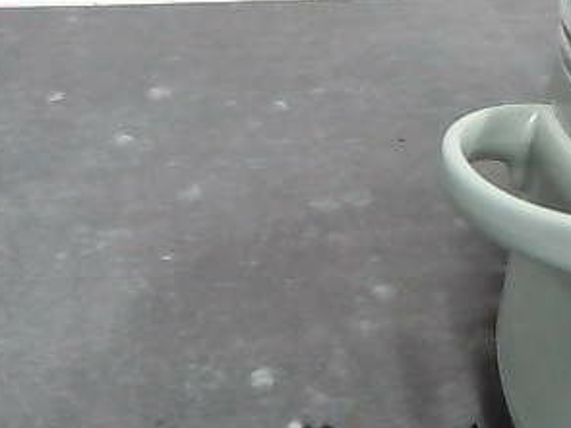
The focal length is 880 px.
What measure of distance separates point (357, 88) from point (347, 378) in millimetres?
290

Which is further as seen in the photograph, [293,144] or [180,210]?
[293,144]

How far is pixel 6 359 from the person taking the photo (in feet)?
1.119

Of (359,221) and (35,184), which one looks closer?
(359,221)

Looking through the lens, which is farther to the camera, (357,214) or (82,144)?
(82,144)

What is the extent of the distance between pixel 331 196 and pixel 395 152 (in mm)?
64

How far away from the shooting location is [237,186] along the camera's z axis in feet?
1.513

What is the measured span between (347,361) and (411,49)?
0.355 metres

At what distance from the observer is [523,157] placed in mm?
235

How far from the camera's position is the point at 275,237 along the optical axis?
417 mm

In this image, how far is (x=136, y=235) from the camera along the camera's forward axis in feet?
1.382

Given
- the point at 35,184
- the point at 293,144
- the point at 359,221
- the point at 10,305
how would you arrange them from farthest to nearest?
the point at 293,144 → the point at 35,184 → the point at 359,221 → the point at 10,305

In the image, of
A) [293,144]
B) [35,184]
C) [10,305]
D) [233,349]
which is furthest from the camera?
[293,144]

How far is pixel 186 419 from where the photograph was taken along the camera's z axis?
30.9cm

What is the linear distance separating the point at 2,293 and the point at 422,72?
33.2 cm

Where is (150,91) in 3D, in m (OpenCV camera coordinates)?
(-0.087, -0.078, 0.577)

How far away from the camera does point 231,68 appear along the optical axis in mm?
613

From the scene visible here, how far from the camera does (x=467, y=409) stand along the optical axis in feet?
1.017

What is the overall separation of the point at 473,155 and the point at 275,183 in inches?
9.67

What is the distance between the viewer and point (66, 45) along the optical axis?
659 mm

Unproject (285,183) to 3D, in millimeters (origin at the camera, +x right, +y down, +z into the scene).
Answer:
(0, -16, 464)

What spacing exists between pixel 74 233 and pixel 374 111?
210 mm

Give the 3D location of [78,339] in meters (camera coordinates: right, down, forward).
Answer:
(-0.082, 0.050, 0.350)
